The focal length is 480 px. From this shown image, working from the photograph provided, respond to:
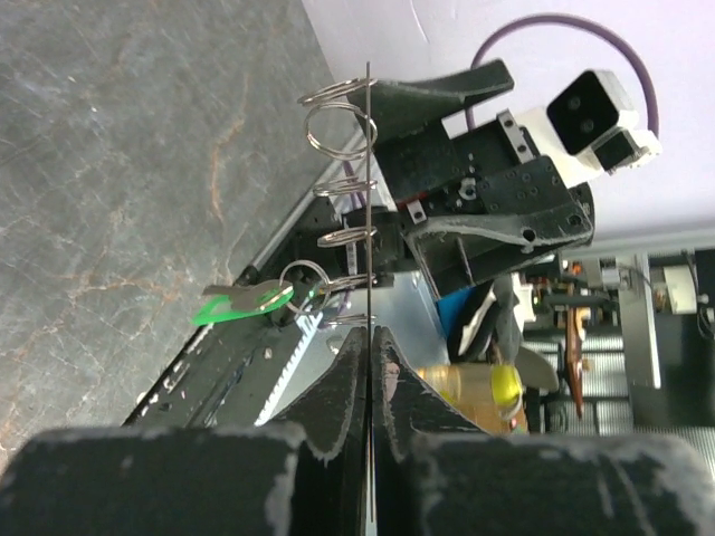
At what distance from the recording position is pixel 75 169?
1.177 feet

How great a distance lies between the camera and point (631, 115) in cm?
28.4

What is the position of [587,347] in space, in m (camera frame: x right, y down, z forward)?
(1.960, 0.682, 4.027)

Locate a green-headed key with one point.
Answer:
[230,305]

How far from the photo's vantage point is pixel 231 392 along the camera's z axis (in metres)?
0.468

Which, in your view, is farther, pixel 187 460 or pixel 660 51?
pixel 660 51

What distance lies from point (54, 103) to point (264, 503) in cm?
40.5

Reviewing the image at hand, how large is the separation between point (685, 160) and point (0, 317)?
80.7 cm

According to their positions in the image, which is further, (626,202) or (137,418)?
(626,202)

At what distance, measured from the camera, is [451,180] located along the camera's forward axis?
30.6cm

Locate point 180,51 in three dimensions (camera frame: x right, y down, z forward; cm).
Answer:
(-16.6, -20.3, 45.7)

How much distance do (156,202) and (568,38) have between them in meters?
0.544

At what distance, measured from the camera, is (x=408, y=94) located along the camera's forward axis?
10.42 inches

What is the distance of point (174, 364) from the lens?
420 mm

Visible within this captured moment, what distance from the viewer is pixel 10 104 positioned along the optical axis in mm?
325

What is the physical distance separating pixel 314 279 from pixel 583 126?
0.354 metres

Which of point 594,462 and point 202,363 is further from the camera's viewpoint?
point 202,363

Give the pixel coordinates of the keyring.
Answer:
(344, 189)

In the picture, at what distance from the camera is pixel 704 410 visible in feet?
11.841
